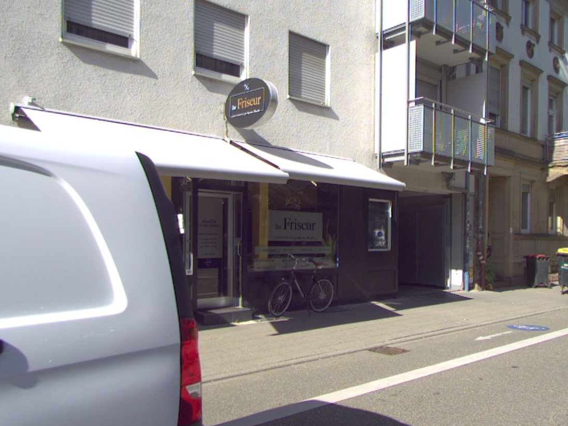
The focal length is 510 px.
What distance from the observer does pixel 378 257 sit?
12249 millimetres

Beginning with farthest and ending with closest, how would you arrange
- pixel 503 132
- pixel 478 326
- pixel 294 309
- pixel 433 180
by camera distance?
pixel 503 132 > pixel 433 180 > pixel 294 309 > pixel 478 326

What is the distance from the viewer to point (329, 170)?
894cm

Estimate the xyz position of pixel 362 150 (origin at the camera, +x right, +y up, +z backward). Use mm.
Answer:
(1819, 1371, -11941)

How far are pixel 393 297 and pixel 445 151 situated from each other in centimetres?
356

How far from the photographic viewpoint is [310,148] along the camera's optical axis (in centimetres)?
1080

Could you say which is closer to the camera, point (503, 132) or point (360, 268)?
point (360, 268)

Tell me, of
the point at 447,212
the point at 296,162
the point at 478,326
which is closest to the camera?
the point at 296,162

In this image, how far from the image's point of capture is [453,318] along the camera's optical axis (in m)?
10.2

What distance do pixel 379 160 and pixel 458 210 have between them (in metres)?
4.36

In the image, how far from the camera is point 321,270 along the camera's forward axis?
10743 mm

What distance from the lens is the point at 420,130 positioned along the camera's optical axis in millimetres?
11343

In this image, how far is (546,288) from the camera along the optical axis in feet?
51.8

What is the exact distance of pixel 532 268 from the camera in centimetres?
1695

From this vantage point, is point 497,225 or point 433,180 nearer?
point 433,180

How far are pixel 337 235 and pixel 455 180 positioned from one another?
5.01 m

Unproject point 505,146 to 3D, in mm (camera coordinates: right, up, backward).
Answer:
(7049, 2025, -16550)

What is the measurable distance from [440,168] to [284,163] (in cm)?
693

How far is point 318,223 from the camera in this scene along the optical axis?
35.5 feet

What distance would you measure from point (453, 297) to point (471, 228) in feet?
9.37

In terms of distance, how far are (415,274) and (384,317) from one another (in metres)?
6.64

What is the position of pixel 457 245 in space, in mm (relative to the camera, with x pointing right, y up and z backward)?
(5112, -923, -15135)

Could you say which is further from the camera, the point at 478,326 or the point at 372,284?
the point at 372,284
